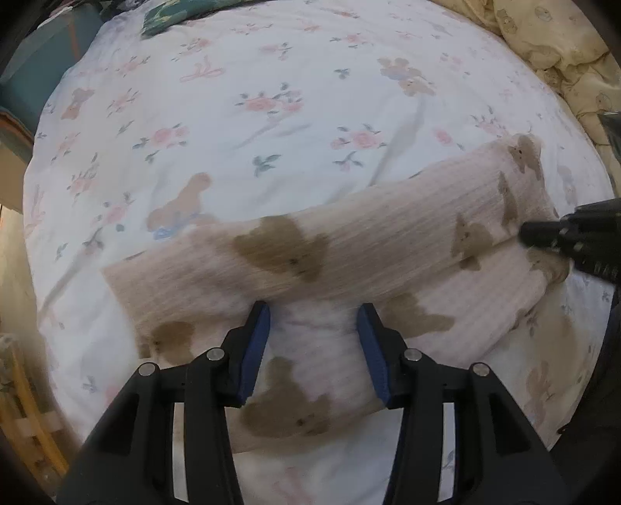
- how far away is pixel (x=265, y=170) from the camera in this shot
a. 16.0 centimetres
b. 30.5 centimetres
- a. 16.0 centimetres
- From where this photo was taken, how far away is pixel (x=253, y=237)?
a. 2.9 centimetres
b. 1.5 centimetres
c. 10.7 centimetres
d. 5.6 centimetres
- c. 10.7 centimetres
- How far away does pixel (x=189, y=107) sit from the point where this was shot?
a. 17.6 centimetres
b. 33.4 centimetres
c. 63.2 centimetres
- a. 17.6 centimetres
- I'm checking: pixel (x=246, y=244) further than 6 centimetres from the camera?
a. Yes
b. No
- a. Yes
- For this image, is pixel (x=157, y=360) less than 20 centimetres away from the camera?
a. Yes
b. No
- a. Yes
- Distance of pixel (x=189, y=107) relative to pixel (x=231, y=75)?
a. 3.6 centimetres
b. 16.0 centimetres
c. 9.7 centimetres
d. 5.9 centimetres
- d. 5.9 centimetres
